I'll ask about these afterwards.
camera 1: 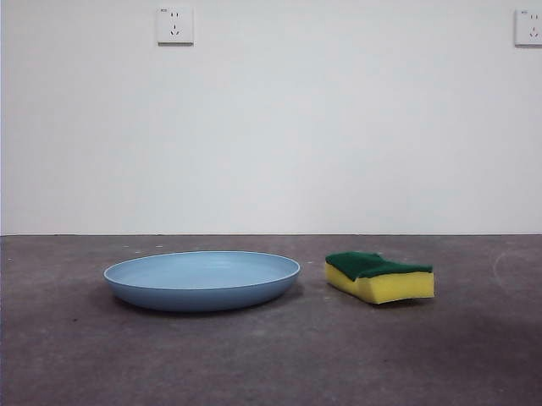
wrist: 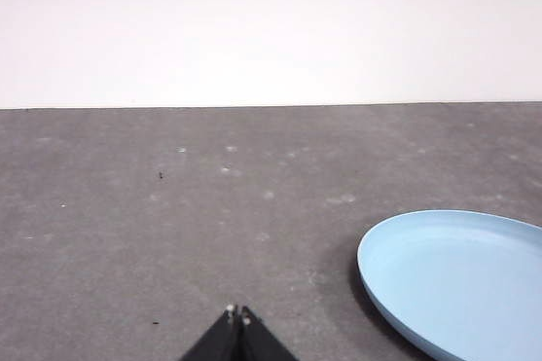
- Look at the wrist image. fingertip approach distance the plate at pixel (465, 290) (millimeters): 184
